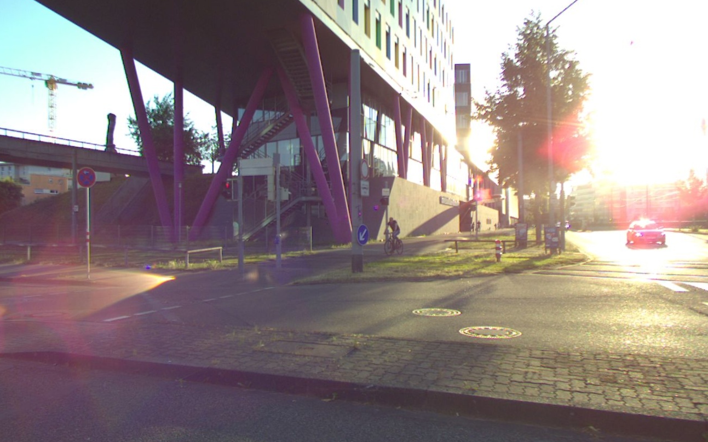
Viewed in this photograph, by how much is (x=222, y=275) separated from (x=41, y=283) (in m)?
5.20

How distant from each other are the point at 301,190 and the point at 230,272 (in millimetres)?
21195

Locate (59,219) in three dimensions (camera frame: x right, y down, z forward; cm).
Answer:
(-2854, -11, 5068)

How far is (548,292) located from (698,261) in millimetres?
8777

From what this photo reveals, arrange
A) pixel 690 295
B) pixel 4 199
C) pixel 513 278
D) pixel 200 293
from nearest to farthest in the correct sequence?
1. pixel 690 295
2. pixel 200 293
3. pixel 513 278
4. pixel 4 199

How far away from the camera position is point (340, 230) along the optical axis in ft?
116

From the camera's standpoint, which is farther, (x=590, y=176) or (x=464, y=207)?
(x=464, y=207)

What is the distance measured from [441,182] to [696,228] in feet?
88.4

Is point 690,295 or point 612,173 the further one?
point 612,173

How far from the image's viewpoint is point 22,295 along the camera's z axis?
11185 millimetres

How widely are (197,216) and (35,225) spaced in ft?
60.3

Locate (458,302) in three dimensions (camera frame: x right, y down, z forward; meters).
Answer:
(1.70, 1.32, 9.27)

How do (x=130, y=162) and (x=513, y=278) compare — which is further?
(x=130, y=162)

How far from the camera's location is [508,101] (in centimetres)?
3367

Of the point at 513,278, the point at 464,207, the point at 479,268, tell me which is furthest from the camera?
the point at 464,207

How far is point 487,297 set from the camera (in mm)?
9812

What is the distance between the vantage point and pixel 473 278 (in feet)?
44.7

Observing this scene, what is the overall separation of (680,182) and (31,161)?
63049 mm

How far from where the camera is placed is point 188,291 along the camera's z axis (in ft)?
39.7

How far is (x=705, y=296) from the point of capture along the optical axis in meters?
9.49

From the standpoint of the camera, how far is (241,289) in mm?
12507

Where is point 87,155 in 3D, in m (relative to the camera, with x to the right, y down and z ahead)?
(-20.52, -4.94, 40.39)

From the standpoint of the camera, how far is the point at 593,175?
3260 centimetres
